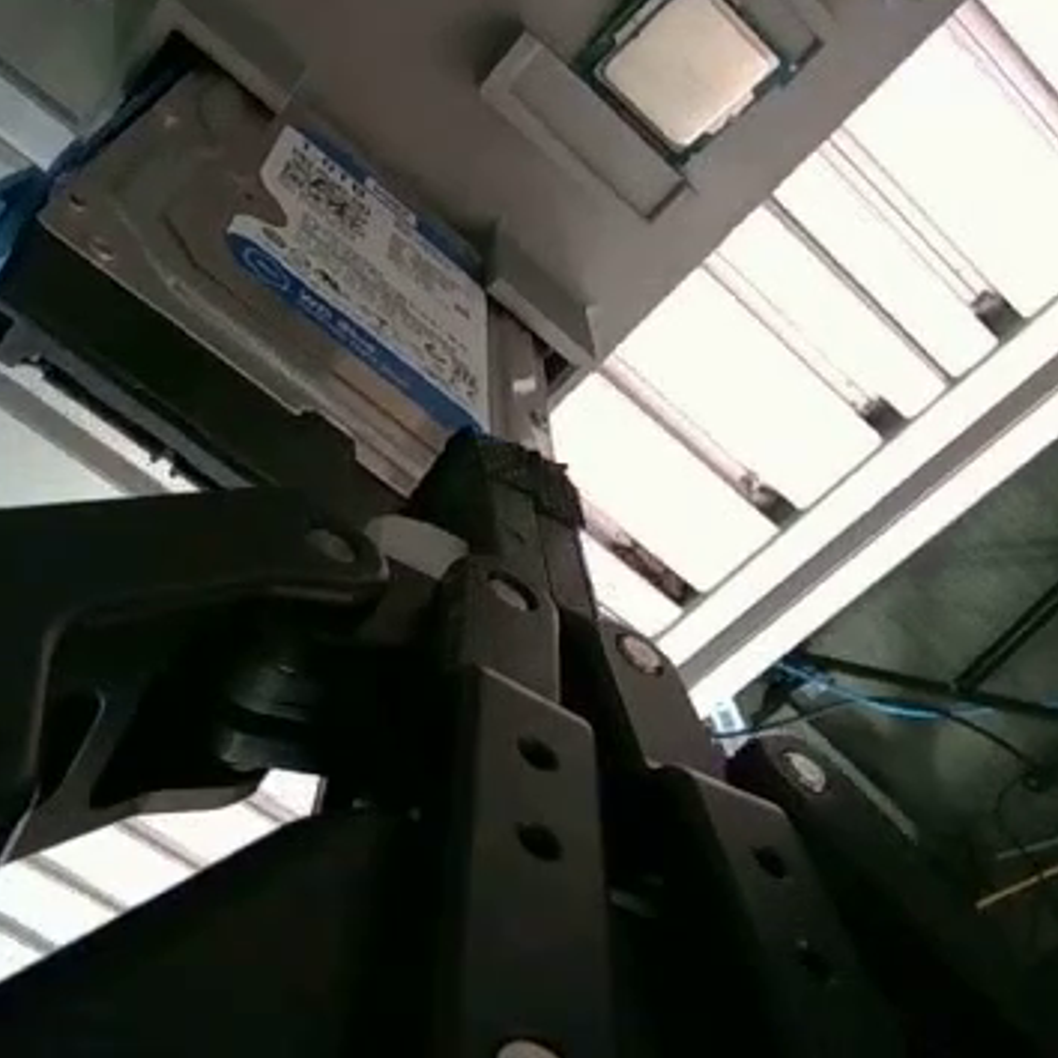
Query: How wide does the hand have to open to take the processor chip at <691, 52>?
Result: 3.5 cm
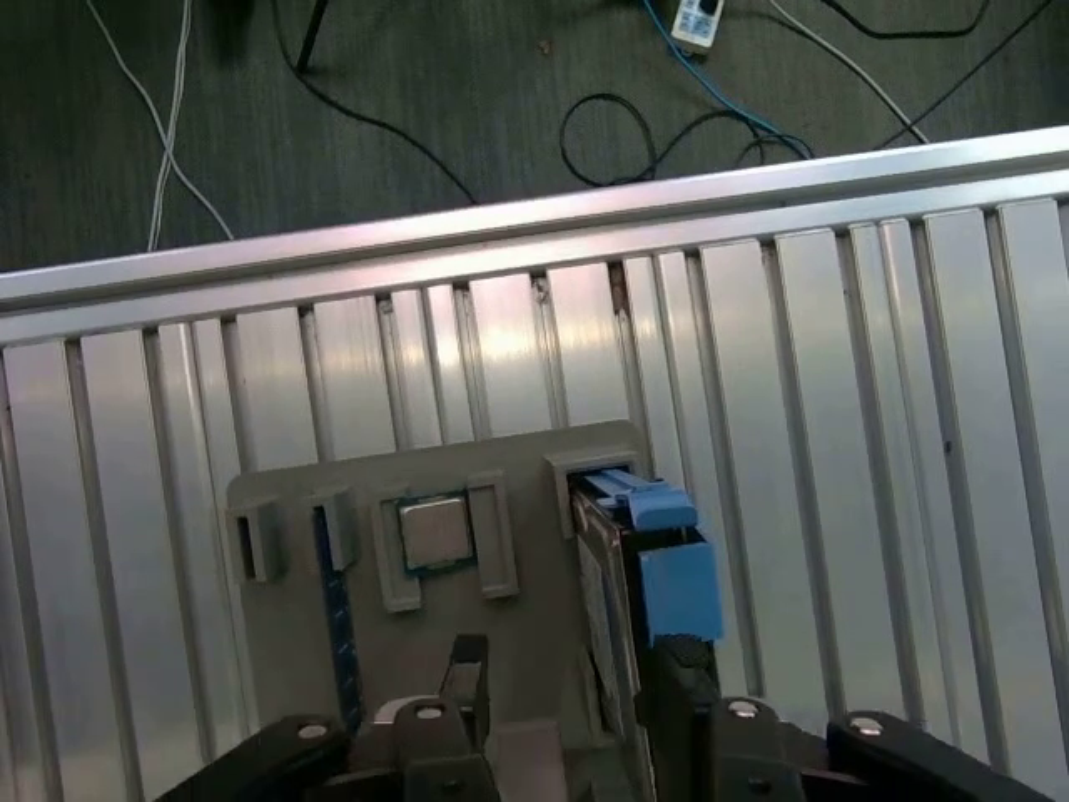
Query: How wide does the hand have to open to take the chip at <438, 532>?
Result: 3.2 cm
